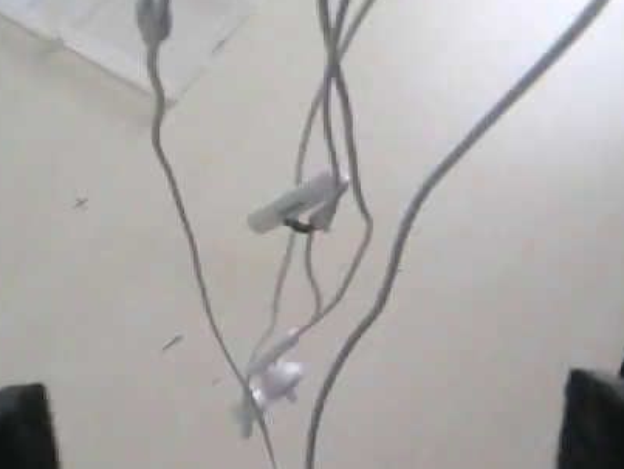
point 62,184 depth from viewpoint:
46.4 centimetres
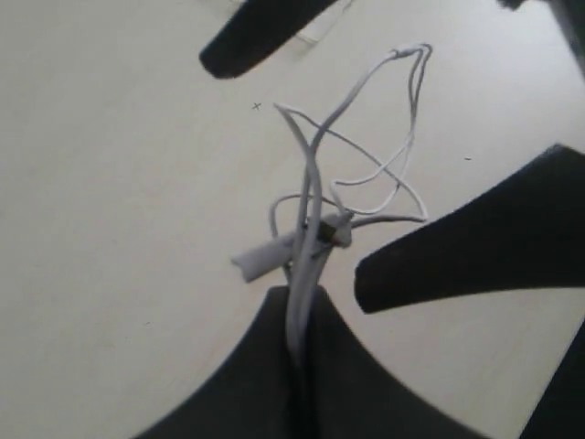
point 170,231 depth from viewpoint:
37.0 centimetres
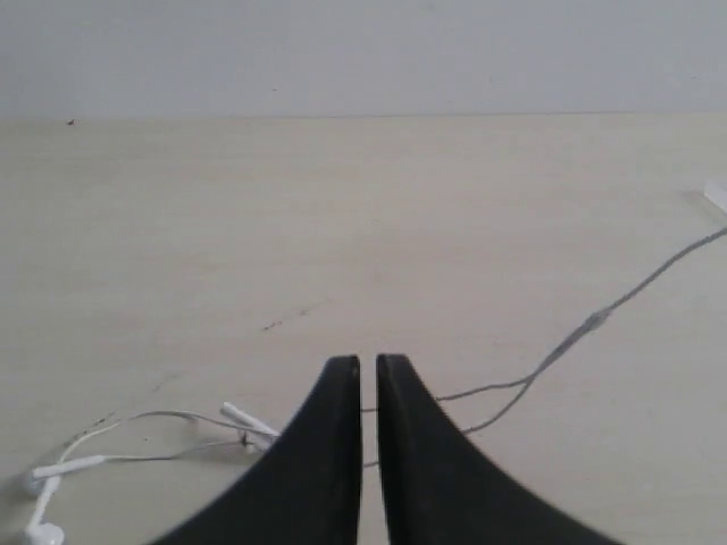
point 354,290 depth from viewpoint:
41.6 centimetres
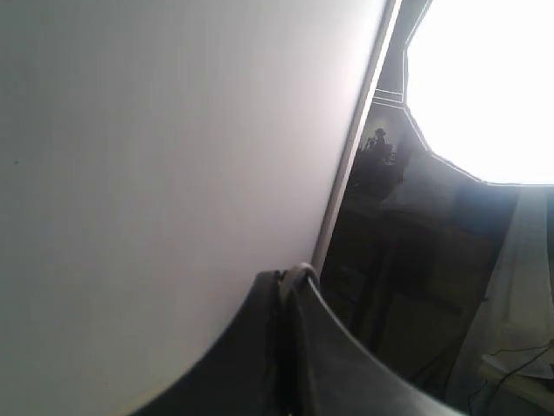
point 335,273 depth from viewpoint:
335.9 centimetres
